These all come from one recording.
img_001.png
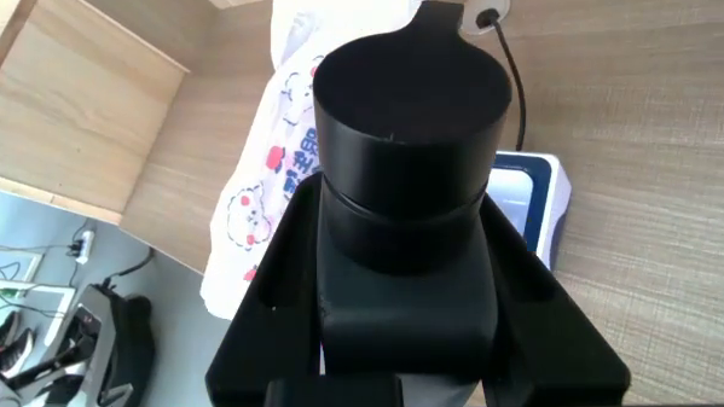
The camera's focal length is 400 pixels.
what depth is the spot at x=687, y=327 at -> 27.5 cm.
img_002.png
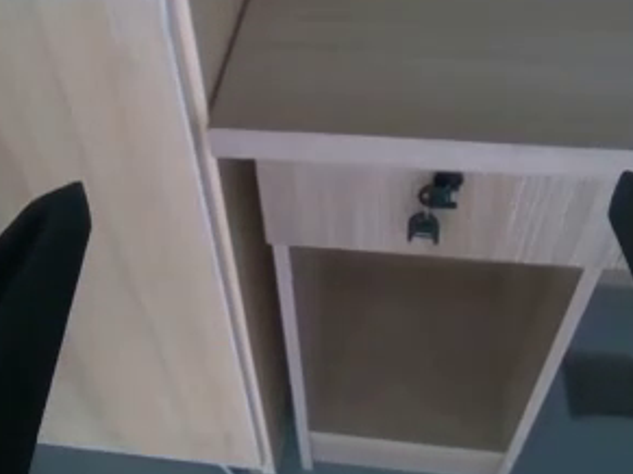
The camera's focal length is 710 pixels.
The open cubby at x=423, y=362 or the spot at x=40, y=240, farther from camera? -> The open cubby at x=423, y=362.
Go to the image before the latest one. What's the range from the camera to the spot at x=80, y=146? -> 66.9 cm.
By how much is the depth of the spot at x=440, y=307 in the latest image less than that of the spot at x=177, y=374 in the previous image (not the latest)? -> 39.1 cm.
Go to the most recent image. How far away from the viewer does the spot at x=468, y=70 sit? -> 51.4 cm.
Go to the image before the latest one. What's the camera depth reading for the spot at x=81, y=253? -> 211.4 cm.
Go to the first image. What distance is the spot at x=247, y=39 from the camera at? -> 67.7 cm.
